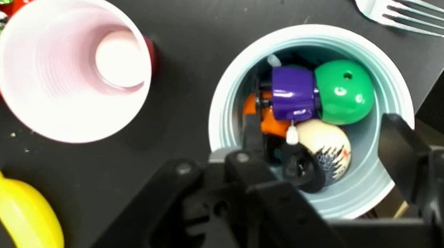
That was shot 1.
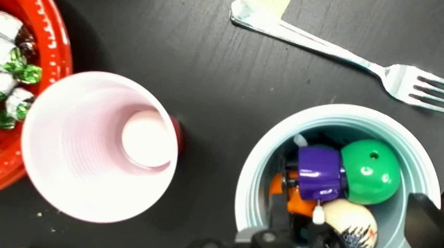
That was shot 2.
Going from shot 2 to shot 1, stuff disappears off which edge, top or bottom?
Top
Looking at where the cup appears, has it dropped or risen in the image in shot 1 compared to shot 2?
Risen
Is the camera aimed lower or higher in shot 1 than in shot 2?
Lower
